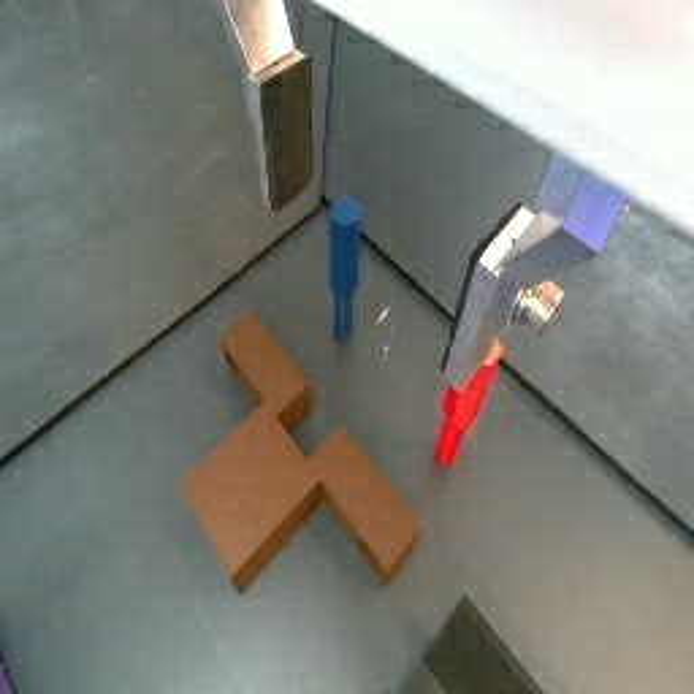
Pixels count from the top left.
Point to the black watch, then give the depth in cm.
black watch not visible
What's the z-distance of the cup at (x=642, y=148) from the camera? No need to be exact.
not visible
